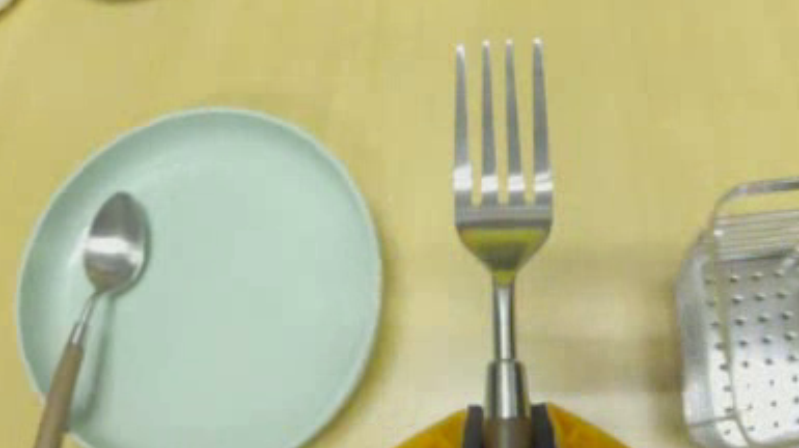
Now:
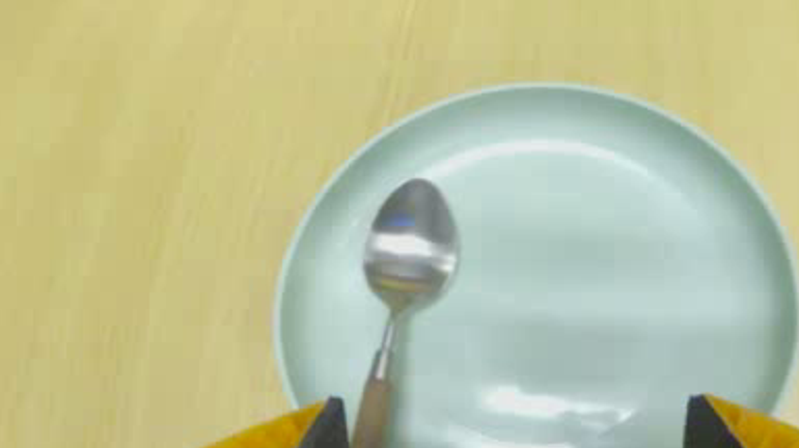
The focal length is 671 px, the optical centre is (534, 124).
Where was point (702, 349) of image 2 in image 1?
[319, 334]
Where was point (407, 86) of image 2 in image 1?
[137, 116]
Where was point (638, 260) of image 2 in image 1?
[275, 256]
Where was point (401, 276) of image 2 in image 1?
[102, 269]
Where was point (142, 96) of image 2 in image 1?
out of view
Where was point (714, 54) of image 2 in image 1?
[384, 67]
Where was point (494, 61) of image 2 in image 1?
[202, 90]
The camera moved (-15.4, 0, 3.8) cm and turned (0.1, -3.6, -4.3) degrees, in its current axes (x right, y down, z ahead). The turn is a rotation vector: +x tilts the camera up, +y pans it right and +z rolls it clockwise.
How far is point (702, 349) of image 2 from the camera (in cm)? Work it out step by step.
Match in image 1: (319, 334)
Lens distortion: too large to triangulate
Estimated depth ≈ 24.5 cm
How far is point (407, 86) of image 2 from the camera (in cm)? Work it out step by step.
Match in image 1: (137, 116)
Lens distortion: too large to triangulate
Estimated depth ≈ 33.2 cm
